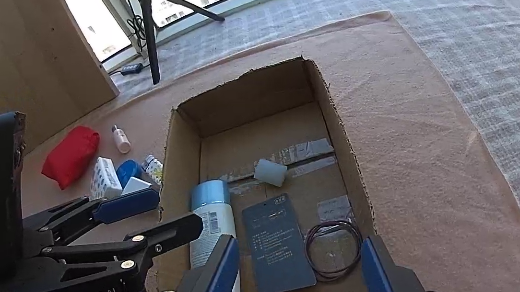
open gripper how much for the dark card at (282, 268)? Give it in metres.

Roughly 0.049 m

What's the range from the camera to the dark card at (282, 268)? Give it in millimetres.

Roughly 238 mm

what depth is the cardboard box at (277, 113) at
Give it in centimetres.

Roughly 34.3 cm

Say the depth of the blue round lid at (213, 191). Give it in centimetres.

Roughly 27.7 cm

